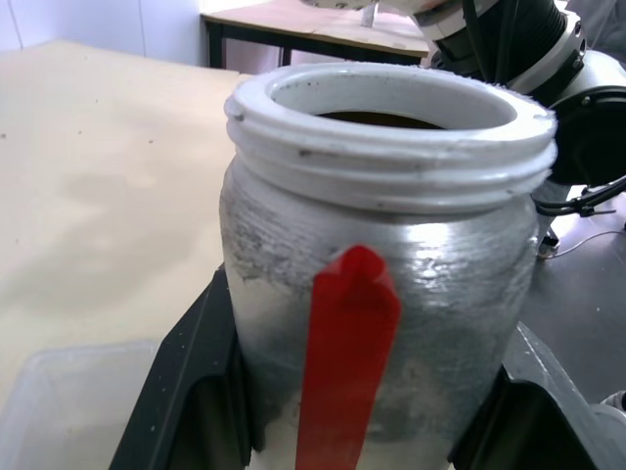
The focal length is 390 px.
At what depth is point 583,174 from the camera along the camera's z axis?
0.787 ft

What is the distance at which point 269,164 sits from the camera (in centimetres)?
5.4

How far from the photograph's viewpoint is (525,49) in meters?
0.20

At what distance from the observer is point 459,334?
0.05 meters

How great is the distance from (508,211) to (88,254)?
276 millimetres

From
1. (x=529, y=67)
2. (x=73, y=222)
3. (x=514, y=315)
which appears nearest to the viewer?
(x=514, y=315)

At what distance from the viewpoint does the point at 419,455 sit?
0.200 feet

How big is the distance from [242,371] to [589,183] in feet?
0.87

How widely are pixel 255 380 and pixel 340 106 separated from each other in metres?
0.05

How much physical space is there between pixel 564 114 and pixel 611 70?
0.124 feet

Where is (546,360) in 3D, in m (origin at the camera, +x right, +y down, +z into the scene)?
(0.039, 0.021, 0.063)

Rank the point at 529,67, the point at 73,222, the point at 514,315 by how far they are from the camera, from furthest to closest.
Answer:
the point at 73,222 → the point at 529,67 → the point at 514,315

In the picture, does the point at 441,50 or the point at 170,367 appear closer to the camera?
the point at 170,367

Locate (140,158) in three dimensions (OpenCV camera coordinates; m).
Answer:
(-0.172, -0.078, 0.382)

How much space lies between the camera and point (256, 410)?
6.5cm

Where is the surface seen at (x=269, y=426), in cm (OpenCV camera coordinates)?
(-0.7, 3.2, 6.4)

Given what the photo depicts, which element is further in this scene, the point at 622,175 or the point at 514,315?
the point at 622,175

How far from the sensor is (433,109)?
0.221 feet

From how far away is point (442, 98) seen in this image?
0.216ft

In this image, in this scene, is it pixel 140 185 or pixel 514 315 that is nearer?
pixel 514 315

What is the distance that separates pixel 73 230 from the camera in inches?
11.02

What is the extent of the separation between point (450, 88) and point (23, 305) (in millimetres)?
254
